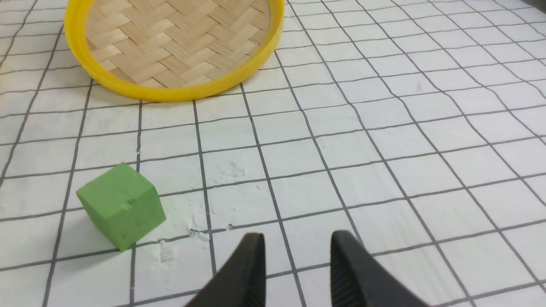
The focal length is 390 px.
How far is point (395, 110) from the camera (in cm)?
36.1
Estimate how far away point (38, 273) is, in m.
0.234
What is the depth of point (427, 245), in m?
0.253
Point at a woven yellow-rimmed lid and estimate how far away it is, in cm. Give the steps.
Pixel: (170, 42)
Opposite edges: (71, 50), (274, 50)
Apparent size = 274 − 71 = 203 px
Physical size ≈ 19.5 cm
Distance = focal length × physical size / apparent size = 390 × 19.5 / 203 = 37.5 cm
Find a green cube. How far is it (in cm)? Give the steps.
Pixel: (121, 204)
Opposite edges: (103, 174), (144, 236)
Apparent size = √((144 − 103)² + (236 − 174)²) = 74 px
Physical size ≈ 4.7 cm
Distance = focal length × physical size / apparent size = 390 × 4.7 / 74 = 24.8 cm
